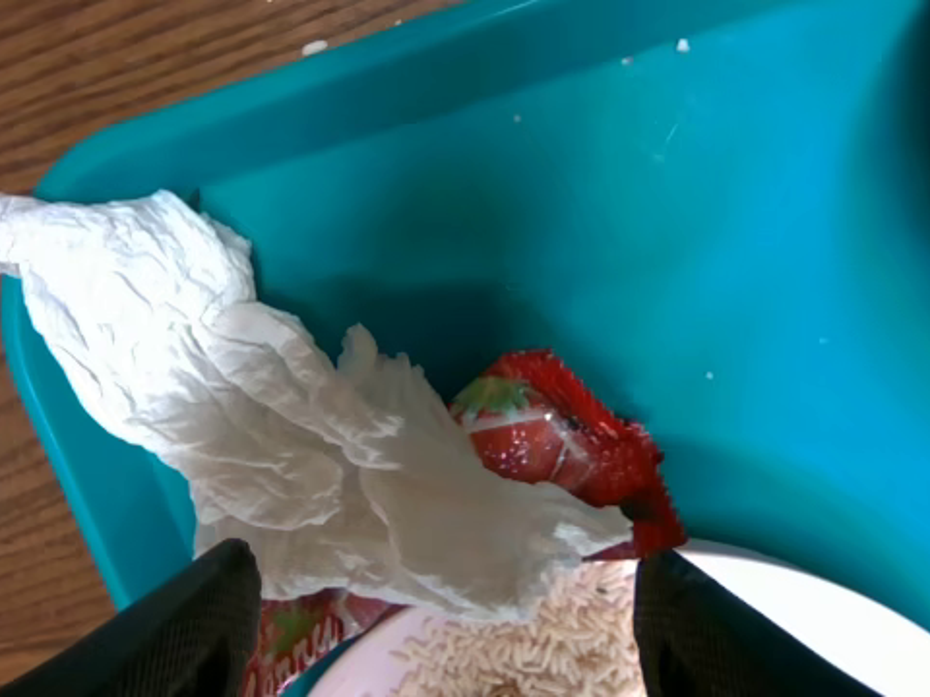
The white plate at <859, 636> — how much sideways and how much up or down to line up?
right: 91 mm; down: 44 mm

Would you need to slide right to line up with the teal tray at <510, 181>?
yes

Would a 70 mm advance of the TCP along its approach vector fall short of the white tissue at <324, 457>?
no

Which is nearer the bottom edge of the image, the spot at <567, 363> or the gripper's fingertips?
the gripper's fingertips

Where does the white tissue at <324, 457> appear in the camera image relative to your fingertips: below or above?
above

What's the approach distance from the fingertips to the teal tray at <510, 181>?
~68 mm

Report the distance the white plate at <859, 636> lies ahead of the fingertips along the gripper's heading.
~25 mm

